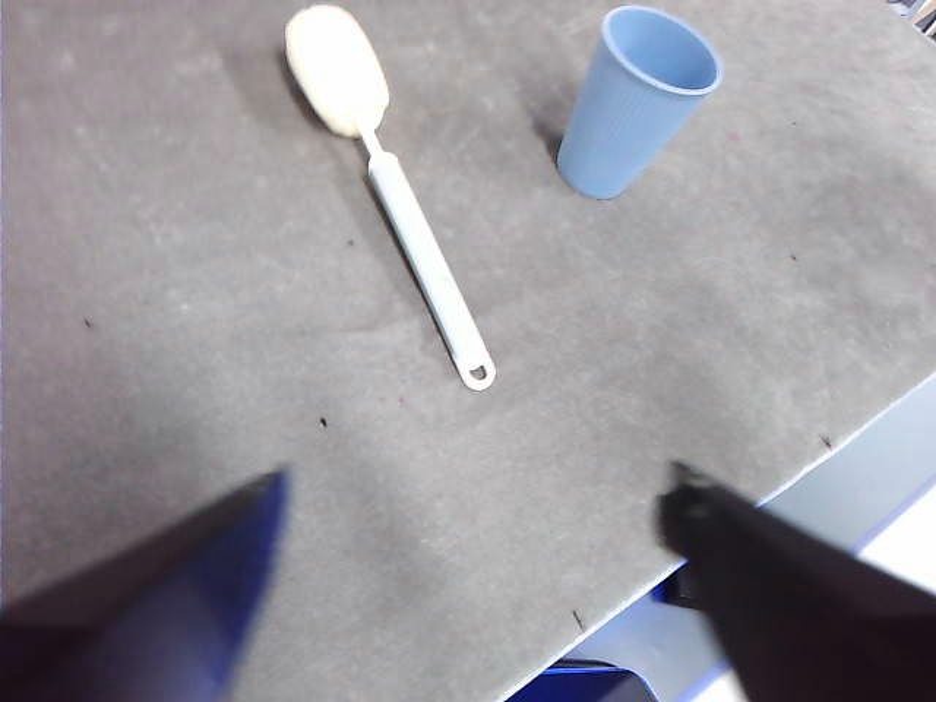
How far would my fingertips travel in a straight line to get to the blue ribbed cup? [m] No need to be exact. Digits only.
0.35
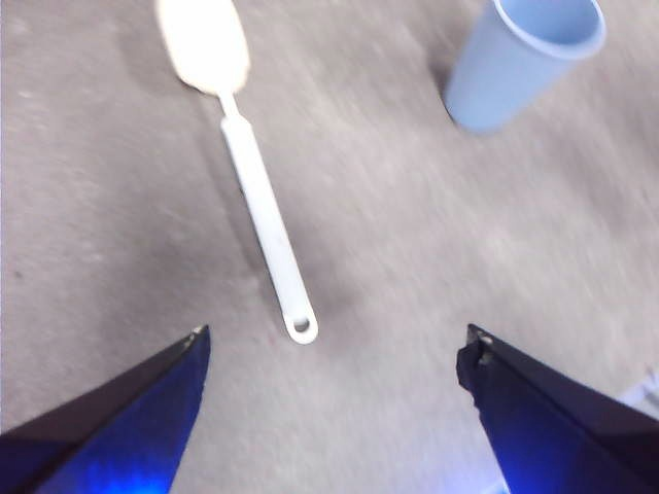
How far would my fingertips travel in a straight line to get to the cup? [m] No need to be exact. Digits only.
0.26
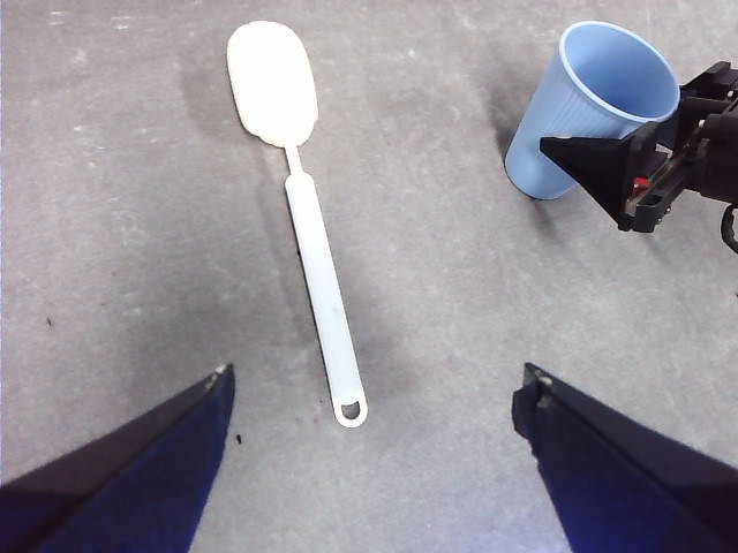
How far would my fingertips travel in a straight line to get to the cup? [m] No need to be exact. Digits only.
0.34
